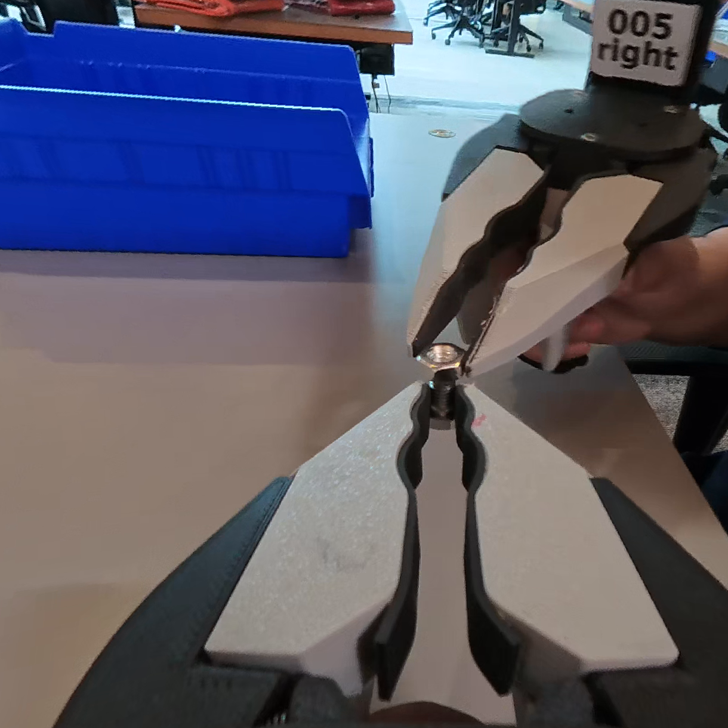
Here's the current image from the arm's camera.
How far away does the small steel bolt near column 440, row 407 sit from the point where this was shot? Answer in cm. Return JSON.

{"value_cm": 13.4}

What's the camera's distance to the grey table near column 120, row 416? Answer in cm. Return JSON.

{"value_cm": 26.8}

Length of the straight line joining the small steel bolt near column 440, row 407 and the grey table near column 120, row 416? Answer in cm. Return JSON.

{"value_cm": 19.5}

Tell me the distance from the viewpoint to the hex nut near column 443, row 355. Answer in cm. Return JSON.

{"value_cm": 13.9}

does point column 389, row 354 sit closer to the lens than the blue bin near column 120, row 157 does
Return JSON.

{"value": true}

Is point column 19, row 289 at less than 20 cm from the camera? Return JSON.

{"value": false}

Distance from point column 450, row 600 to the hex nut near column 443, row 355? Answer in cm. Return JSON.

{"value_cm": 10.3}

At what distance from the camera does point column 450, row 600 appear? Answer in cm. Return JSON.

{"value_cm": 17.7}

